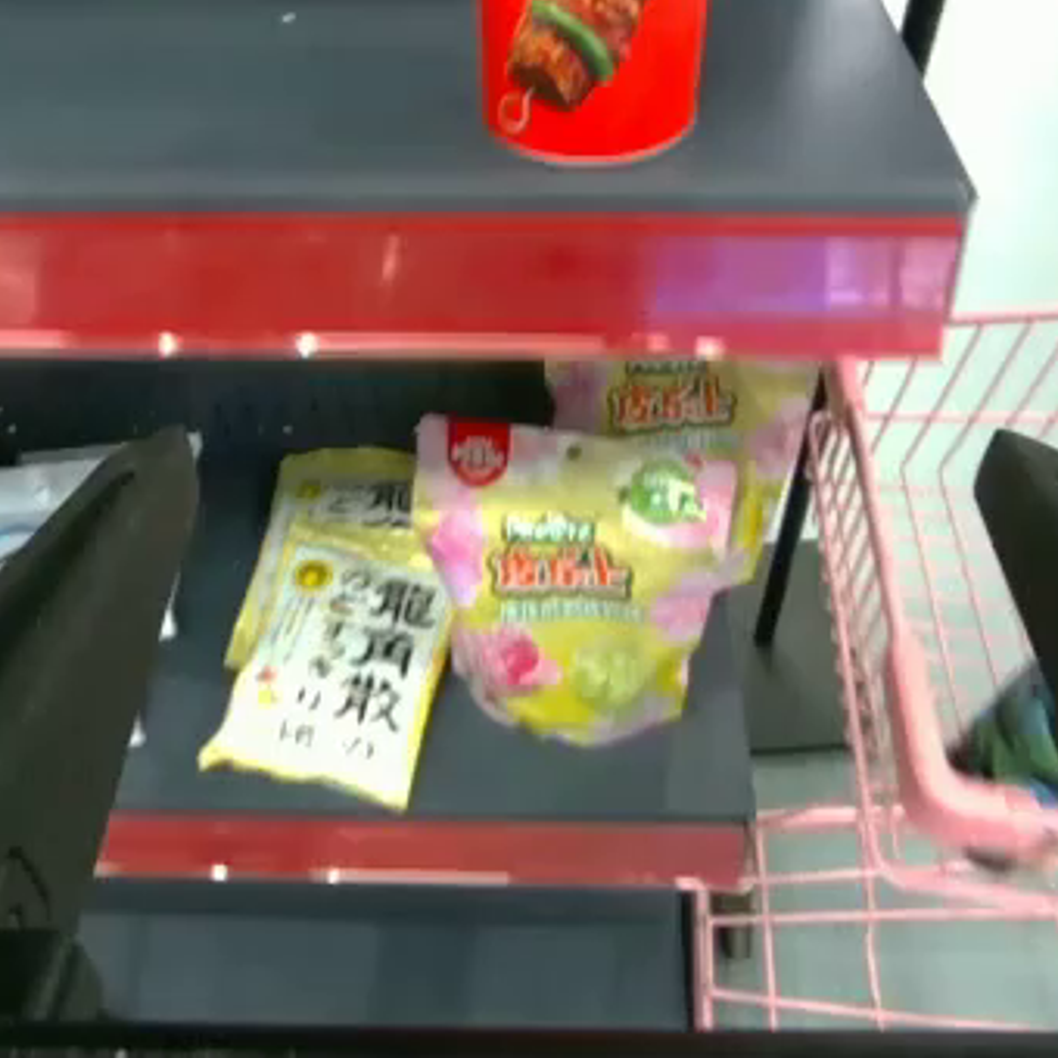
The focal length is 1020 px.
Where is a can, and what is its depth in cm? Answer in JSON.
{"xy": [592, 1], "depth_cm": 26.5}
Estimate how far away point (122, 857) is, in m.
0.628
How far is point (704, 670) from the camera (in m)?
0.659
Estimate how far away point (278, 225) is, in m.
0.294
